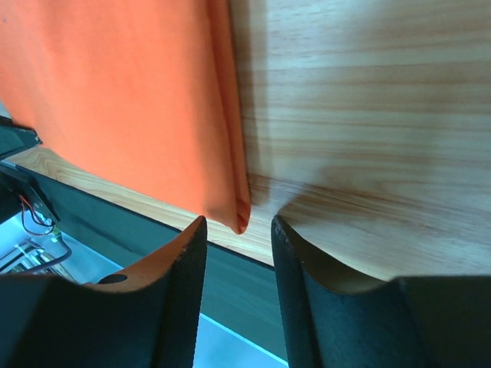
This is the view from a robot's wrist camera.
Do you know how far the fingertips are from the orange cloth at [123, 84]?
=> 8.8cm.
